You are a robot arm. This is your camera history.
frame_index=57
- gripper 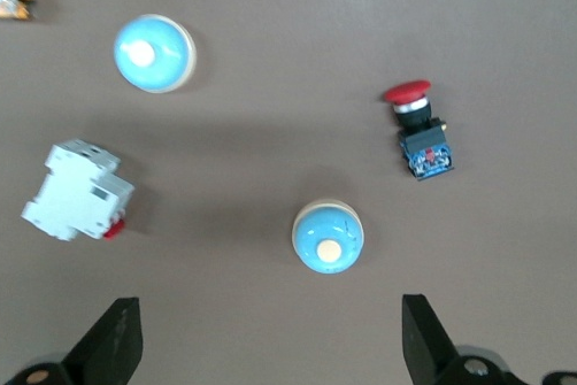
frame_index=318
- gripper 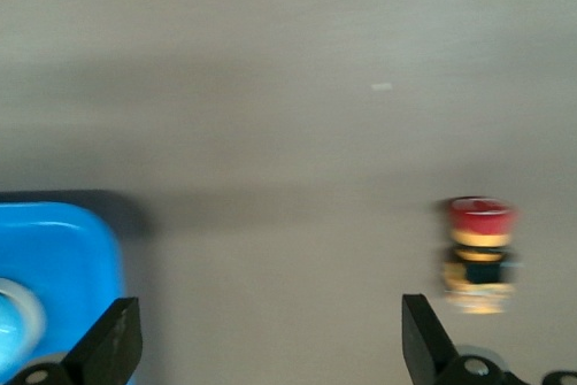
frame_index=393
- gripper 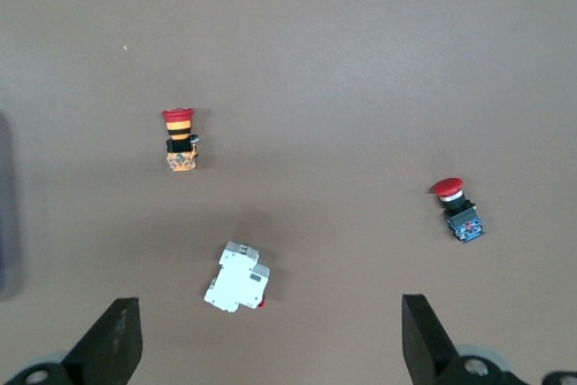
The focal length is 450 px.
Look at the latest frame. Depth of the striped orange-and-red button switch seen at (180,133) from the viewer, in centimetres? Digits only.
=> 55.4
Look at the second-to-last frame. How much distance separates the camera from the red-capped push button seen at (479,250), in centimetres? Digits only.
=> 30.4
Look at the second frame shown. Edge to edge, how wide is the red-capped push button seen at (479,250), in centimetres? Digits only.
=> 4.7
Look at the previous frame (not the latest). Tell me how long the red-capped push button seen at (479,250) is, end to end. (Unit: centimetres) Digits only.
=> 8.2
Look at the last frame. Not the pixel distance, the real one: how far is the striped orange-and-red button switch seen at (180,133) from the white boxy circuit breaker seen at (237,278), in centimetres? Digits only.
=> 19.6
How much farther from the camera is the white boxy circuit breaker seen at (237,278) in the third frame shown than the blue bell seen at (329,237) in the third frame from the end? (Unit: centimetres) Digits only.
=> 19.2
